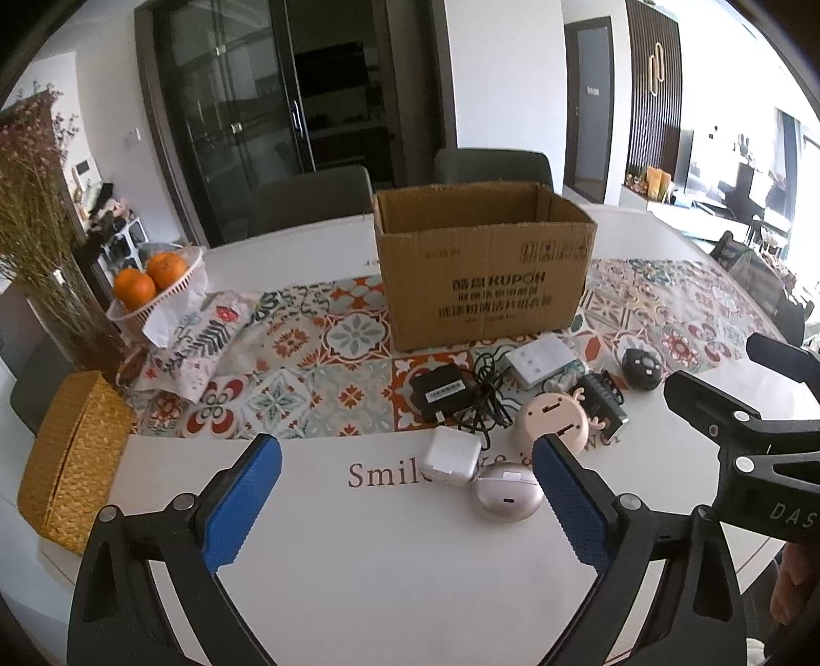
Claim one: the white charger cube seen at (451, 461) is bigger than the cardboard box seen at (479, 259). Claim two: the cardboard box seen at (479, 259) is bigger than the white charger cube seen at (451, 461). Which claim is true, claim two or claim one?
(A) claim one
(B) claim two

(B)

Splitting the photo down the middle, which half would be wrong to throw away if the pink round gadget seen at (551, 412) is needed, right or left?
(A) left
(B) right

(B)

